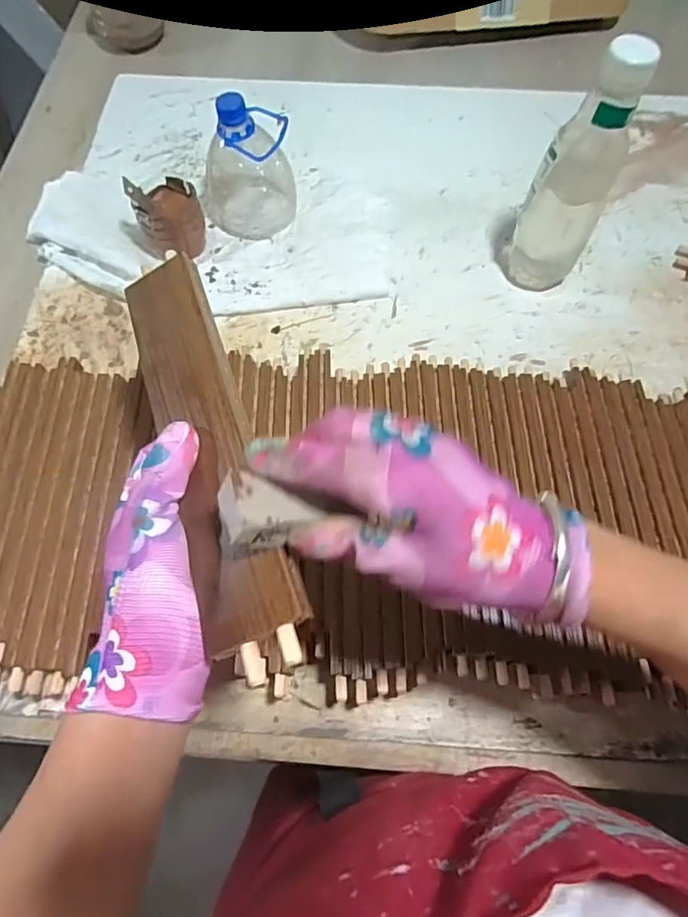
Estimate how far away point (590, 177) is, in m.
0.473
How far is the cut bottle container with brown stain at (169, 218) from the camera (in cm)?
59.0
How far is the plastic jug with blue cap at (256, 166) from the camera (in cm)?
58.1
